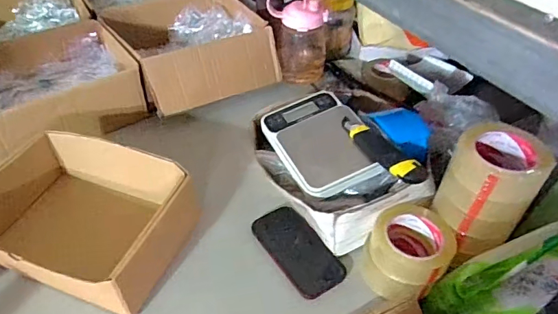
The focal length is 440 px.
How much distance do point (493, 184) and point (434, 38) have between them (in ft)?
0.770

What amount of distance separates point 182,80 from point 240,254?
0.397 metres

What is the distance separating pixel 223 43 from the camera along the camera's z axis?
0.941 m

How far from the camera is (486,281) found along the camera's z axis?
1.903 feet

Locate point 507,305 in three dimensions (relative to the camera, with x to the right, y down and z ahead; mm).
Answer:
(356, 232, 690)

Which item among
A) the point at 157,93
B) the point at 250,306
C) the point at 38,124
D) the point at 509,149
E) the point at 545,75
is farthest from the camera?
the point at 157,93

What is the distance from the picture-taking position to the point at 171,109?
0.892 metres

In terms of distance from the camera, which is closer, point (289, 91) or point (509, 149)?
point (509, 149)

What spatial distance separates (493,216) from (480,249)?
2.26 inches

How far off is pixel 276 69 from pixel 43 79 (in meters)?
0.504

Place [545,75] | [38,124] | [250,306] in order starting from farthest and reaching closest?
[38,124] → [250,306] → [545,75]

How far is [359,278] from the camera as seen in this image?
67.8 centimetres

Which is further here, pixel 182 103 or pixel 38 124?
pixel 182 103

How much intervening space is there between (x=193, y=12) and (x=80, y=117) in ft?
1.466

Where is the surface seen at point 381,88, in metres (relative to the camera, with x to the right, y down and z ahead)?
(0.239, -0.159, 1.038)

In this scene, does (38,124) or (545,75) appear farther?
(38,124)

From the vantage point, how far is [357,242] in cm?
66.2

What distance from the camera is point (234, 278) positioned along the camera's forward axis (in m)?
0.697

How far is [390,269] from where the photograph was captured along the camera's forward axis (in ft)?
2.050

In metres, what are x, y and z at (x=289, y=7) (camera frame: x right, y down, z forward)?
(0.023, -0.326, 0.971)

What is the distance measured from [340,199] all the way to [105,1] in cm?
90.6

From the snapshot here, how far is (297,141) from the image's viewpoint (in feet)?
2.414

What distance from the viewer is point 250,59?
3.177ft
